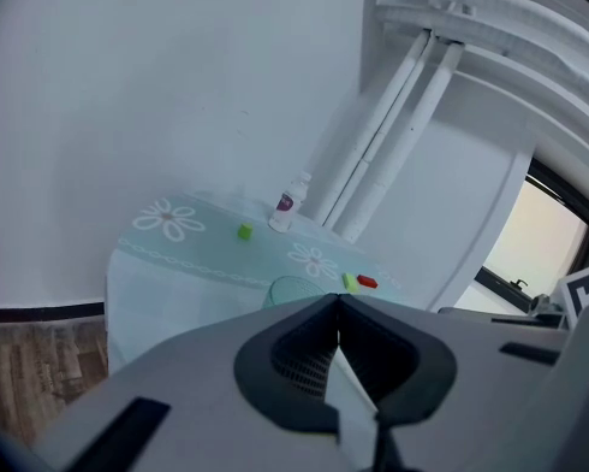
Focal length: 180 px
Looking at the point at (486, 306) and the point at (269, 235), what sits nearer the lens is the point at (269, 235).
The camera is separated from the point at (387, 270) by 904 mm.
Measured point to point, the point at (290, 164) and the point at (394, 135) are 566 mm apart.
